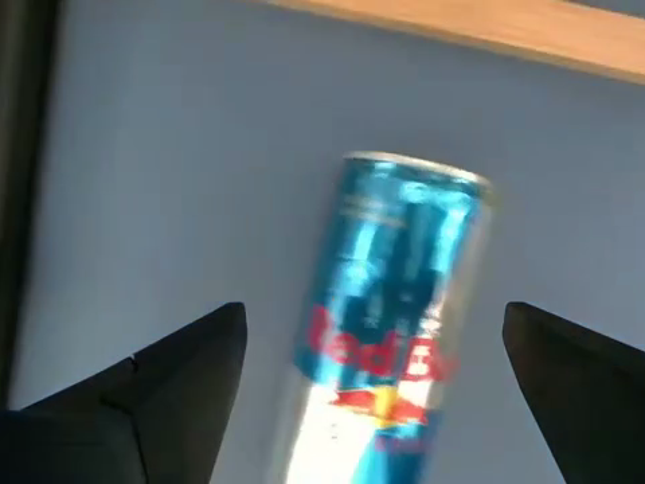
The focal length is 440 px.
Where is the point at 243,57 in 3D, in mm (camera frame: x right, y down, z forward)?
(-31, -72, 171)

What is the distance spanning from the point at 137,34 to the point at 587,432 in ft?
0.633

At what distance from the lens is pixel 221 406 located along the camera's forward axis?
0.292ft

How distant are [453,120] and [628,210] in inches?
3.09

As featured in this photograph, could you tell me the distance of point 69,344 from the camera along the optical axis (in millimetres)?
176

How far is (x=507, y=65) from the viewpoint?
16.7 cm

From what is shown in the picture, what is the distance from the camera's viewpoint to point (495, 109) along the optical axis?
0.169 meters

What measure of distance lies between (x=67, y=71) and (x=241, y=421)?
15.5cm

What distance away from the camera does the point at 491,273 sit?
0.172 metres

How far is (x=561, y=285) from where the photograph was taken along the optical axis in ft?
0.557

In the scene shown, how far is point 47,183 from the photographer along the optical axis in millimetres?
175

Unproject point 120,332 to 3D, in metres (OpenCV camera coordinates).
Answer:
(-0.081, 0.036, 0.175)

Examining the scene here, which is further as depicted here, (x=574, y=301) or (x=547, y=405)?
(x=574, y=301)

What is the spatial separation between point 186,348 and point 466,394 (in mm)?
132

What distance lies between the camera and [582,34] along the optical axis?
0.158 metres

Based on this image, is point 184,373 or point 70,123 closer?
point 184,373
